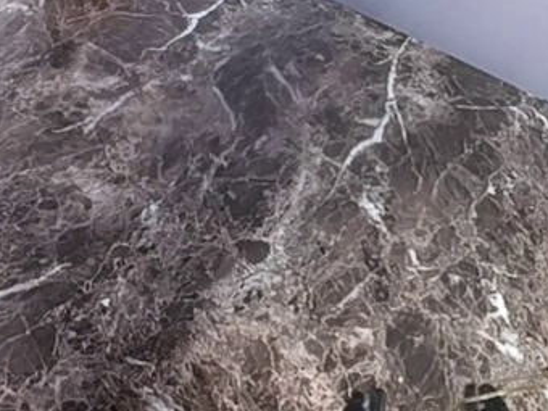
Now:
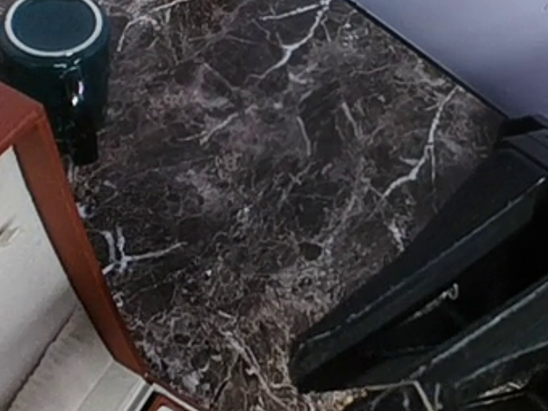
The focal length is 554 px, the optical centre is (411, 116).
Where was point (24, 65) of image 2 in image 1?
out of view
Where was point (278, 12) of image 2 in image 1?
out of view
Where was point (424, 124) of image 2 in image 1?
[379, 80]
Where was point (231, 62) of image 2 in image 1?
[122, 37]
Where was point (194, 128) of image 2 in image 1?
[75, 115]
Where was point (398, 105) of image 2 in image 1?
[342, 62]
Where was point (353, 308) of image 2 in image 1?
moved
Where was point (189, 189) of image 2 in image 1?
[70, 191]
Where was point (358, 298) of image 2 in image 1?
moved
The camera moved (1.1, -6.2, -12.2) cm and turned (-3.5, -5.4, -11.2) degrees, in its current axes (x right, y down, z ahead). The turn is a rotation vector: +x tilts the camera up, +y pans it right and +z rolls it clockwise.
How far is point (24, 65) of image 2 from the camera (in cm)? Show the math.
Match in image 1: out of view, so can't triangulate
Depth ≈ 28.5 cm
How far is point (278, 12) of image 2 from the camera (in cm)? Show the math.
Match in image 1: out of view, so can't triangulate
Depth ≈ 55.8 cm
